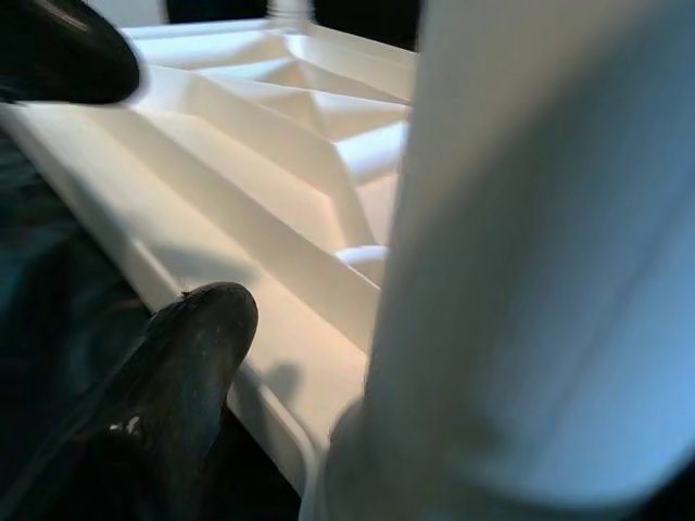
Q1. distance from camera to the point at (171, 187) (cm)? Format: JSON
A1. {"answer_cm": 20.5}

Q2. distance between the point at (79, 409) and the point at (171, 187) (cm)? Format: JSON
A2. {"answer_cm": 16.4}

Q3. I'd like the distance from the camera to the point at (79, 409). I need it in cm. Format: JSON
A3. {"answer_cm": 5.8}

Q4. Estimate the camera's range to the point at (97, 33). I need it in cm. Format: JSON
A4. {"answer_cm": 8.7}

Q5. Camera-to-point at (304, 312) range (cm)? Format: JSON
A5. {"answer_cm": 14.6}

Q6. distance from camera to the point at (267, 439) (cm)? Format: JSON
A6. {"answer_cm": 11.2}

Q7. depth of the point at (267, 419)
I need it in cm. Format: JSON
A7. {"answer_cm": 11.1}

